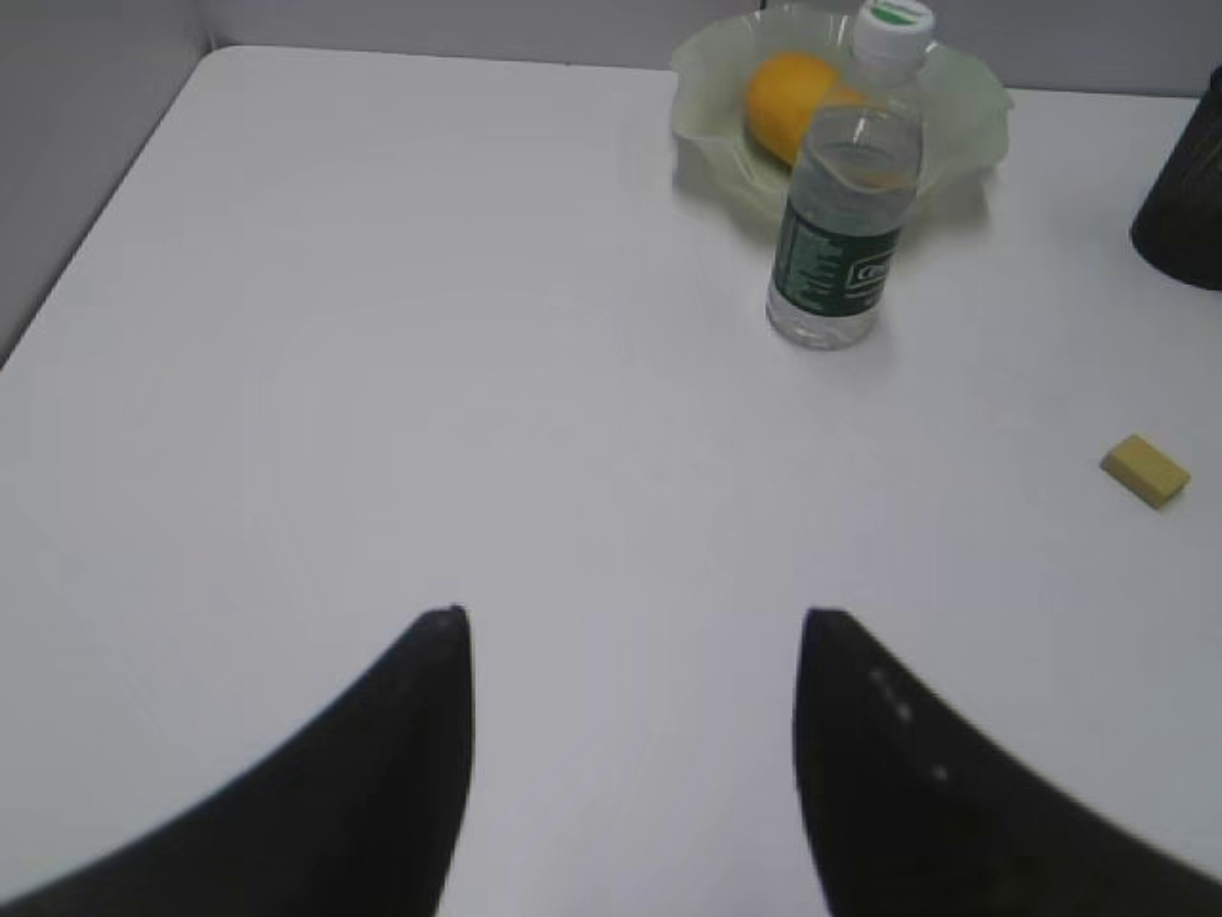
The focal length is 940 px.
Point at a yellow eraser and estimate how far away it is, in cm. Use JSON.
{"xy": [1135, 463], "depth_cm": 44.5}
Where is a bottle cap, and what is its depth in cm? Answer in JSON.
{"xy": [892, 29], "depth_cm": 38.5}
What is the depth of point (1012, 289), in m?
0.544
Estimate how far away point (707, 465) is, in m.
0.449
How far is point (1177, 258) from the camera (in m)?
0.552
